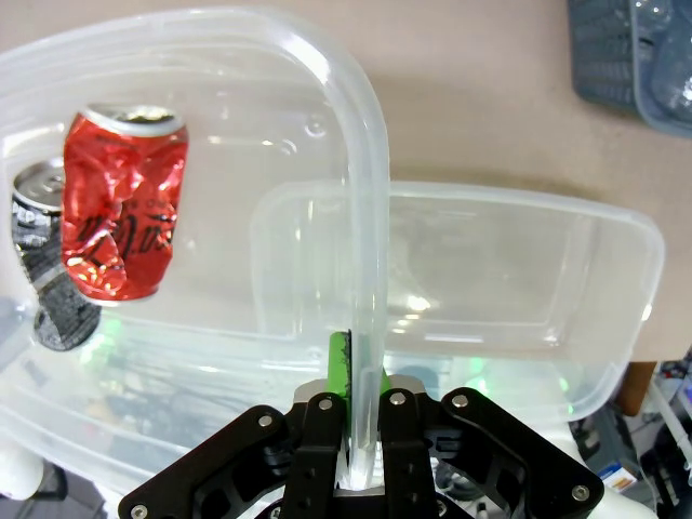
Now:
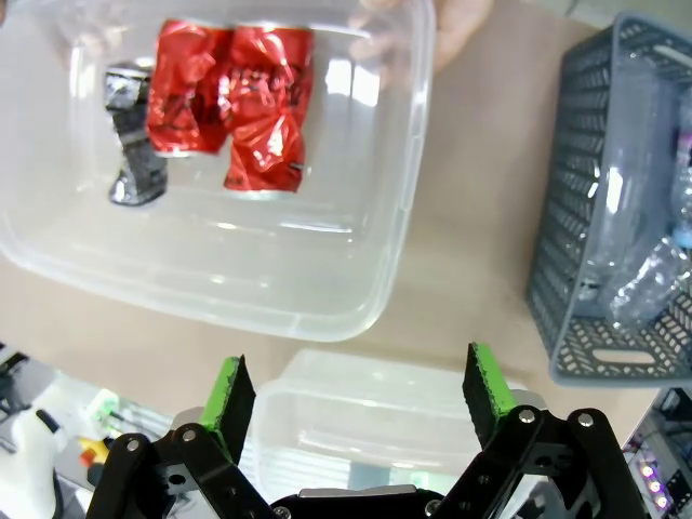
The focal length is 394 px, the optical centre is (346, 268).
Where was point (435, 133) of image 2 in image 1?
out of view
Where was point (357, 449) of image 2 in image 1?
[398, 331]
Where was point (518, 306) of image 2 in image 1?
[569, 98]
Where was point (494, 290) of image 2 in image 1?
[537, 77]
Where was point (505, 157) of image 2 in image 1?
out of view
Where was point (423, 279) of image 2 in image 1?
[451, 67]
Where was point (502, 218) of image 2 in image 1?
out of view
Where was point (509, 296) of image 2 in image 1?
[556, 85]
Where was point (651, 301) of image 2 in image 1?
out of view
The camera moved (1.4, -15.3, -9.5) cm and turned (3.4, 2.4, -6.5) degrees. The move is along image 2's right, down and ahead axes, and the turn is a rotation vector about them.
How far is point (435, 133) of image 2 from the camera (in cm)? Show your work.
In image 1: out of view, so can't triangulate
Depth ≈ 35.0 cm
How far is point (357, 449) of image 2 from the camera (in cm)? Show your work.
In image 1: (398, 331)
Lens distortion: too large to triangulate
Depth ≈ 50.5 cm
